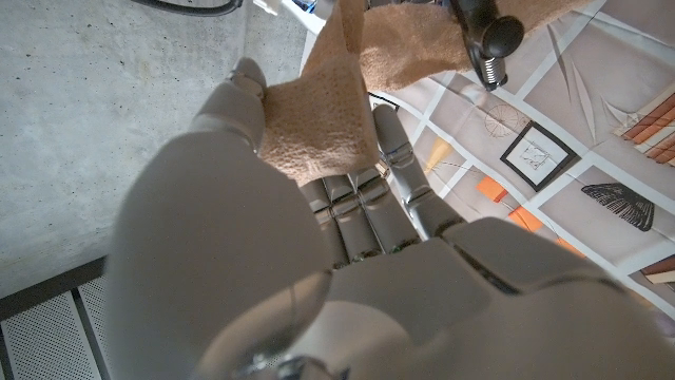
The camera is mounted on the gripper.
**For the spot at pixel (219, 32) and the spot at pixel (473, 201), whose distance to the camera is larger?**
spot at pixel (219, 32)

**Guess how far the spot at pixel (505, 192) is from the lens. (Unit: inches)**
22.7

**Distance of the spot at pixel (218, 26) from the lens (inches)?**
29.3

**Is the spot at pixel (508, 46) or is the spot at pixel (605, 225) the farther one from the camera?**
spot at pixel (605, 225)

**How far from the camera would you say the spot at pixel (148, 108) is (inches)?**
30.1

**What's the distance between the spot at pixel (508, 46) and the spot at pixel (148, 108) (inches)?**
37.6

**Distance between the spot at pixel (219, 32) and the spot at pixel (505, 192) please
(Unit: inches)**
37.0

